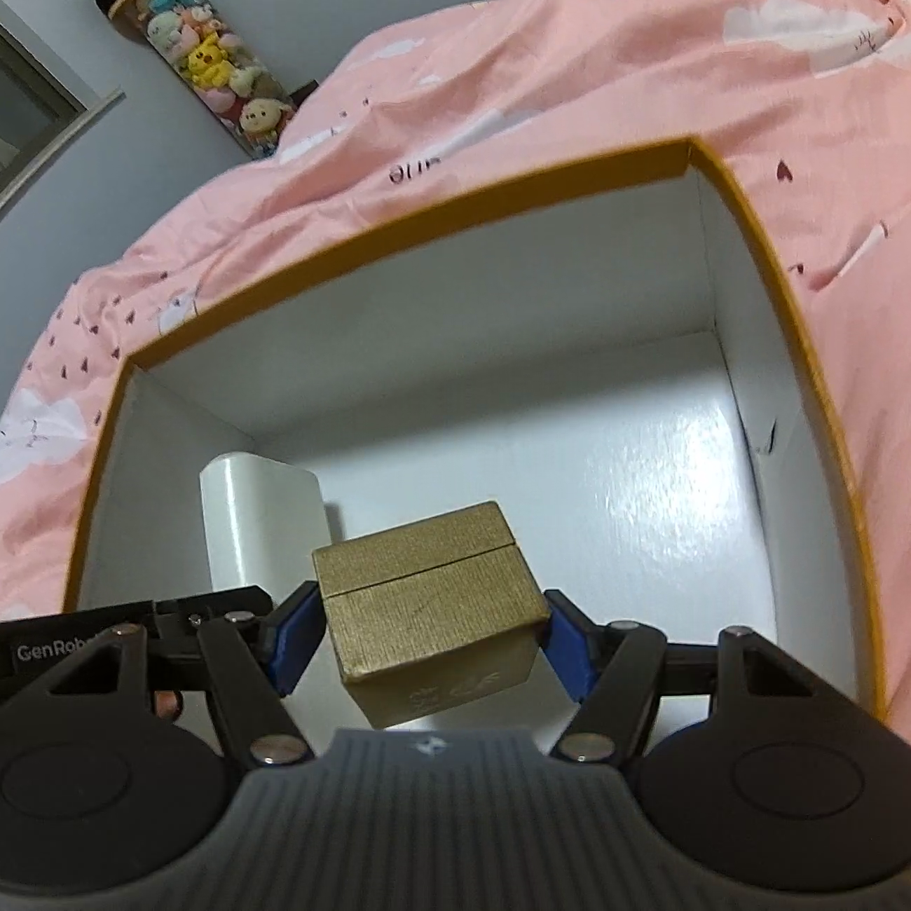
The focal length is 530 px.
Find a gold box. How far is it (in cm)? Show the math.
Location: (436, 612)
Edges: (333, 643), (537, 586)
Apparent size = √((537 − 333)² + (643 − 586)²) = 212 px
True size ≈ 5.0 cm
Depth = focal length × true size / apparent size = 530 × 5.0 / 212 = 12.5 cm
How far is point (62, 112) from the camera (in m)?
1.108
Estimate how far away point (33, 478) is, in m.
0.354
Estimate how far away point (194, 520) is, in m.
0.291
